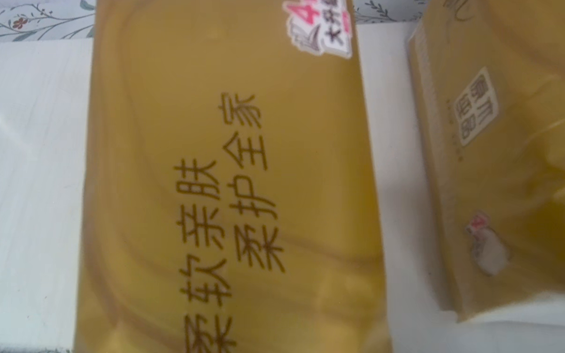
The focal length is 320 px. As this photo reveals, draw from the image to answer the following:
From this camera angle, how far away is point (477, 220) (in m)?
0.140

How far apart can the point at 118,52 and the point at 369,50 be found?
184mm

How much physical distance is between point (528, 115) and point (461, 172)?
3.5 cm

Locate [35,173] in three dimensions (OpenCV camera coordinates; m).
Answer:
(-0.156, -0.002, 0.177)

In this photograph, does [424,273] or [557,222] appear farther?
[424,273]

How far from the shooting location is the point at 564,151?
11.3cm

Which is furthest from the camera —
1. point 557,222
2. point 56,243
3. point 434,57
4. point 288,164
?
point 434,57

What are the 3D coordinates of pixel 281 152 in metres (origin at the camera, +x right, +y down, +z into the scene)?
(-0.001, -0.005, 0.075)

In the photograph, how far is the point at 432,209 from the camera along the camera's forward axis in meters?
0.182

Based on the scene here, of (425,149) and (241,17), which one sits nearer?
(241,17)

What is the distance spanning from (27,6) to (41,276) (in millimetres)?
335

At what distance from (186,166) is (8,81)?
23.3 centimetres

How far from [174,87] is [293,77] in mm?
30

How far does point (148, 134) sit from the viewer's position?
7.2 cm

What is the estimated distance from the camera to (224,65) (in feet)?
0.268

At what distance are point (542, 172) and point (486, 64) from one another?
0.164 feet

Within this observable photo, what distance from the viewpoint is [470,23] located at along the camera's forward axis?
6.18 inches

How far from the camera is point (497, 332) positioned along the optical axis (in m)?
0.158

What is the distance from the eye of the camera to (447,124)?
0.170 metres

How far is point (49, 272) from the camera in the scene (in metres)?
0.153

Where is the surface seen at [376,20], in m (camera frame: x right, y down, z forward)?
(0.086, -0.137, 0.330)

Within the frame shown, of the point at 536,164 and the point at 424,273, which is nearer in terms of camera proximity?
the point at 536,164

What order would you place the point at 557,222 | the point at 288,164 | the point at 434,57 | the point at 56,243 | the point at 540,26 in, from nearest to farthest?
the point at 288,164, the point at 557,222, the point at 540,26, the point at 56,243, the point at 434,57
